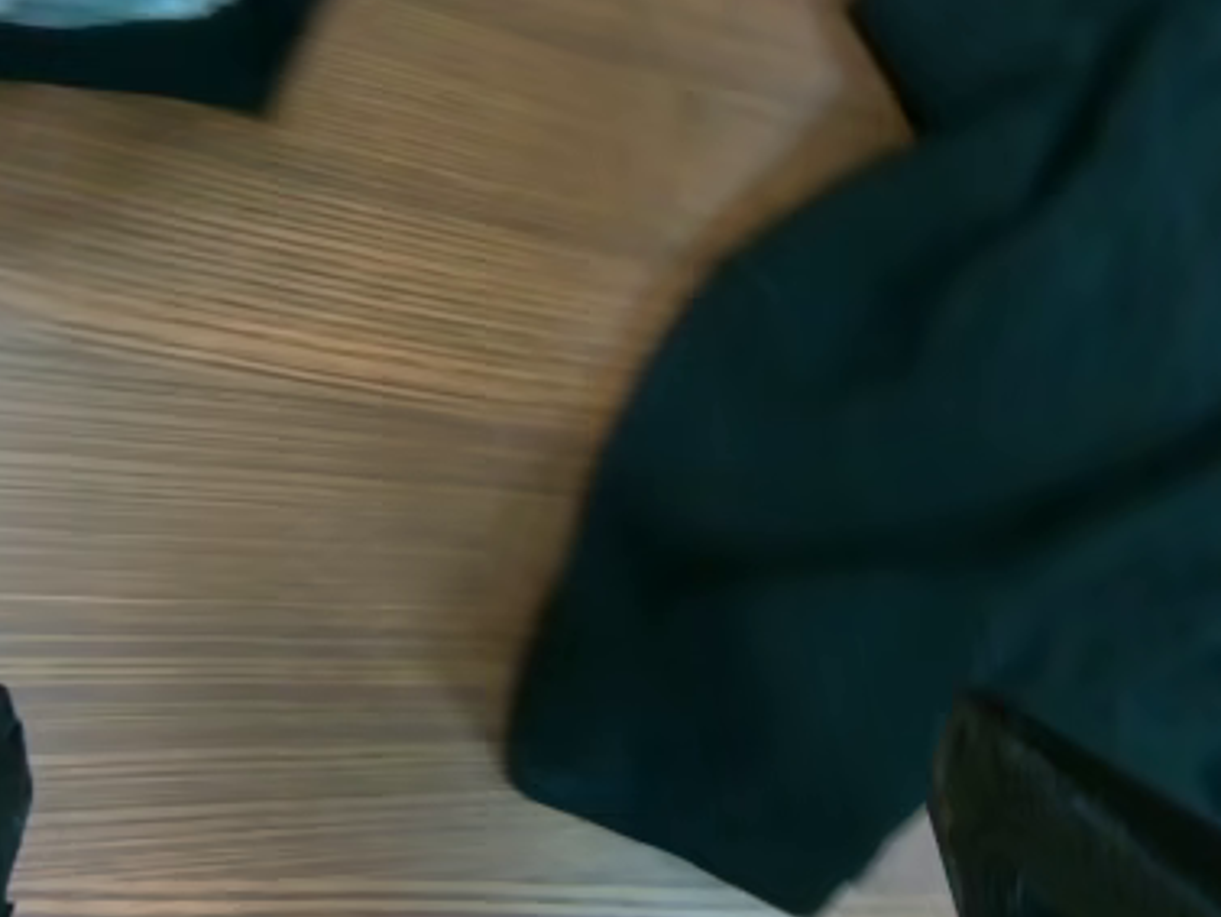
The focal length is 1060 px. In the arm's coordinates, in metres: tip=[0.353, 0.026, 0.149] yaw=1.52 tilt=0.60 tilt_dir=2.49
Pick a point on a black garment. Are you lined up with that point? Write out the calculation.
Black garment: at (1063, 445)
Where the gripper would land if lowered straight down: (231, 524)
Offset right in the picture ≈ 0.274 m
Offset up in the picture ≈ 0.016 m
Picture right, in the arm's axes = (cos(yaw), sin(yaw)) = (cos(1.52), sin(1.52)) = (0.051, 0.999)
Picture up, in the arm's axes = (-sin(yaw), cos(yaw)) = (-0.999, 0.051)
Move = offset right * picture right + offset up * picture up = 0.274 * (0.051, 0.999) + 0.016 * (-0.999, 0.051) = (-0.002, 0.275) m
Goal = tip + move = (0.353, 0.026) + (-0.002, 0.275) = (0.351, 0.301) m
Distance to move = sqrt((-0.002)^2 + 0.275^2) = 0.275 m
Lined up (within 0.02 m)? 0.275 >= 0.02, so no
